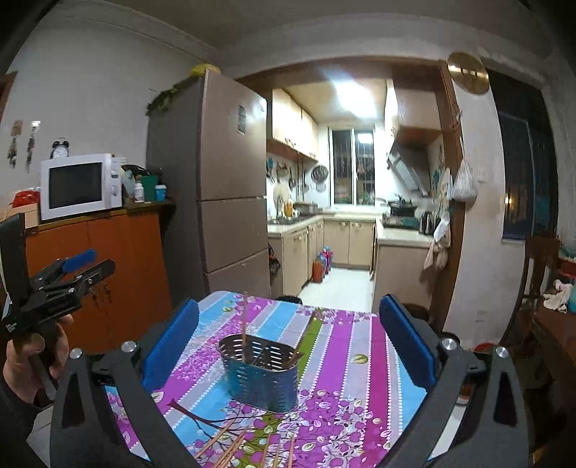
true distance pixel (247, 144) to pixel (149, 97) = 85.0 centimetres
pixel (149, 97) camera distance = 106.2 centimetres
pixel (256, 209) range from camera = 133.6 centimetres
